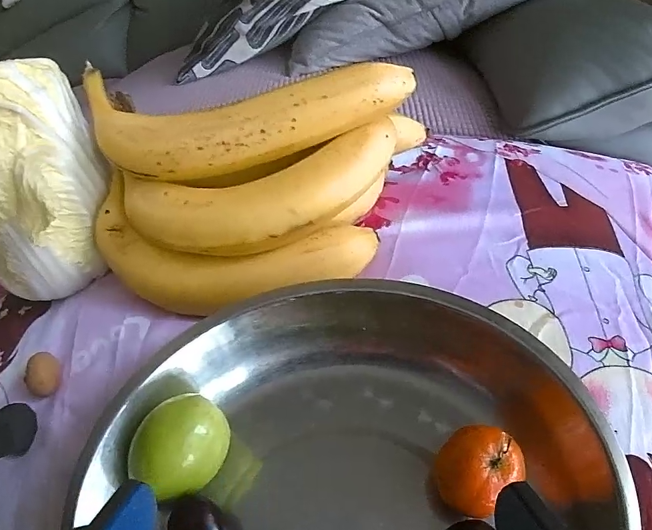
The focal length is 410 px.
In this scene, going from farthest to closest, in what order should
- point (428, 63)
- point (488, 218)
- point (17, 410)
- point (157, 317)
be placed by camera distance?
point (428, 63), point (488, 218), point (157, 317), point (17, 410)

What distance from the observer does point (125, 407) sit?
160 mm

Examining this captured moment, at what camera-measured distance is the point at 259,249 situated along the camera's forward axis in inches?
8.58

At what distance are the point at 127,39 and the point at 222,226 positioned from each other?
0.998 m

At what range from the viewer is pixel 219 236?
207 millimetres

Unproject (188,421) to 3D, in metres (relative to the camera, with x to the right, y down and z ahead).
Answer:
(-0.056, 0.061, 0.150)

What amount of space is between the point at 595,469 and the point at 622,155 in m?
0.391

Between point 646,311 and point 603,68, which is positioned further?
point 603,68

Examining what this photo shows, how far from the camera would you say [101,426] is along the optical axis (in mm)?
152

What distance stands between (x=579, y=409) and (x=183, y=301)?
8.23 inches

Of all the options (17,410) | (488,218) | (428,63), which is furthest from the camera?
(428,63)

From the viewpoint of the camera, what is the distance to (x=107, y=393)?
0.199 m

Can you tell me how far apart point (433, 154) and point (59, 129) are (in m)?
0.283

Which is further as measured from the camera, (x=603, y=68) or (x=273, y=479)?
(x=603, y=68)

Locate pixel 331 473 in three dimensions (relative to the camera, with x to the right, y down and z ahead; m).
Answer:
(0.002, 0.090, 0.161)

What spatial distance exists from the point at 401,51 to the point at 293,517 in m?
0.522

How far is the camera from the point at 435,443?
0.544 ft

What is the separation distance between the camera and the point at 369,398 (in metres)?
0.185

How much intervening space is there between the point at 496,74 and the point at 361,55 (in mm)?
163

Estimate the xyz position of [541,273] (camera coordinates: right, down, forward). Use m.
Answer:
(0.135, -0.001, 0.234)

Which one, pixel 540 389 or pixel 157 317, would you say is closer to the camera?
pixel 540 389

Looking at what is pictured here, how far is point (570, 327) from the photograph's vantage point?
20.1 centimetres

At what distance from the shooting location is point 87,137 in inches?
8.71
